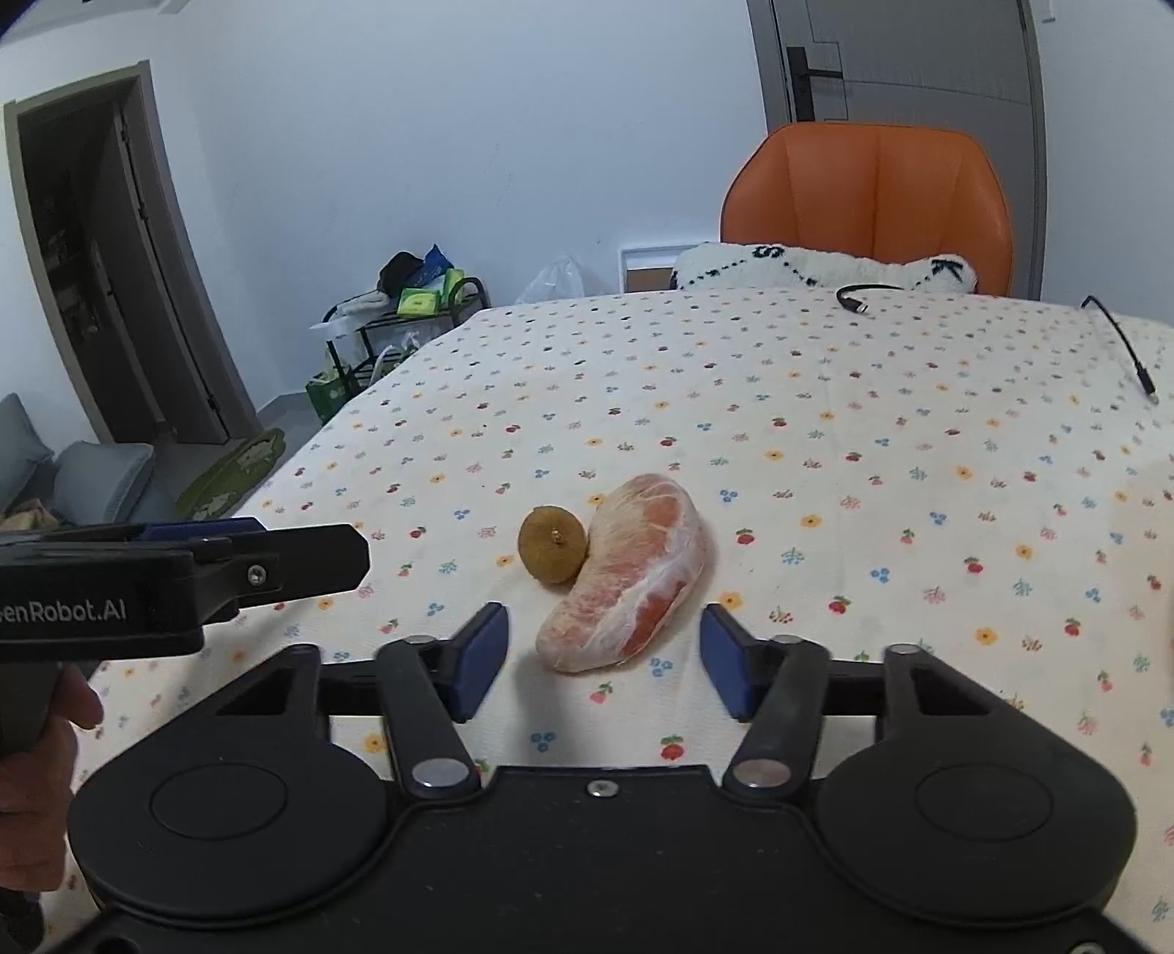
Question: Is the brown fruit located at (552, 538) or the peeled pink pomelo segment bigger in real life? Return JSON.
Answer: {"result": "peeled pink pomelo segment"}

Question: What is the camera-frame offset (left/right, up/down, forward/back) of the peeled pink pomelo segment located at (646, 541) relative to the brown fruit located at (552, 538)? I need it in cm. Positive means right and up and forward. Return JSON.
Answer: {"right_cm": 3.2, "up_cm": 0.0, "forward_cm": -1.0}

